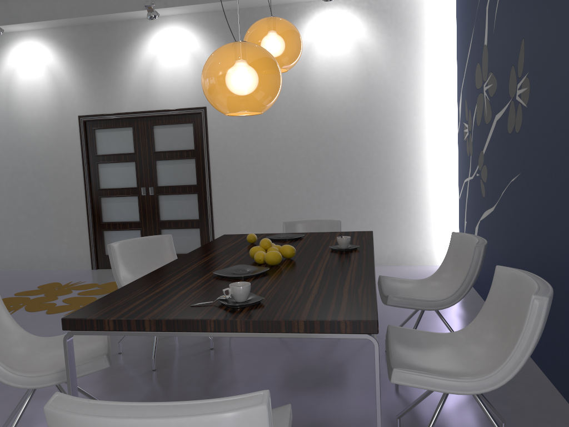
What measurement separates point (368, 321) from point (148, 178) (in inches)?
210

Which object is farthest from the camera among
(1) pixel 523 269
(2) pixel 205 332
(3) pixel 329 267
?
(1) pixel 523 269

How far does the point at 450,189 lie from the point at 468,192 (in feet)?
2.87

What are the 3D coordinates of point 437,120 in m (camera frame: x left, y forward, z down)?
(-1.78, 5.74, -1.08)

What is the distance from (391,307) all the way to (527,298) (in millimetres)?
2487

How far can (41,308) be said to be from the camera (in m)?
4.85

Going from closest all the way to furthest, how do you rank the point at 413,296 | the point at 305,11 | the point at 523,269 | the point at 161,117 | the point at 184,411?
the point at 184,411
the point at 413,296
the point at 523,269
the point at 305,11
the point at 161,117

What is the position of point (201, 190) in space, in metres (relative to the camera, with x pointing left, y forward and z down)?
(1.06, 6.33, -0.29)

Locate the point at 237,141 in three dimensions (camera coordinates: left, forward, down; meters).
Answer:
(0.59, 6.16, -0.90)

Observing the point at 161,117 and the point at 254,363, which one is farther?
the point at 161,117

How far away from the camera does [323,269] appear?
7.79ft

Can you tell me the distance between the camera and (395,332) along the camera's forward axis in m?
2.25

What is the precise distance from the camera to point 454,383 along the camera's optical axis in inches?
70.7

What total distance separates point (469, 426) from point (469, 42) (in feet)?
11.8

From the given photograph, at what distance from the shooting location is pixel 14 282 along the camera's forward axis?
241 inches

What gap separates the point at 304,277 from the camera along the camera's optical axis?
2223 millimetres

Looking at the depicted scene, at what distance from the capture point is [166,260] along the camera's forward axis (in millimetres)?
3737

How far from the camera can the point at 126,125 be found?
252 inches

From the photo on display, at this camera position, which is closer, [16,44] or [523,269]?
[523,269]

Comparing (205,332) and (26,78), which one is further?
(26,78)

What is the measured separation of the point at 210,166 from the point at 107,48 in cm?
202

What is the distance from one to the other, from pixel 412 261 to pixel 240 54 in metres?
4.47

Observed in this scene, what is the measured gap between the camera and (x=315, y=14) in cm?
584
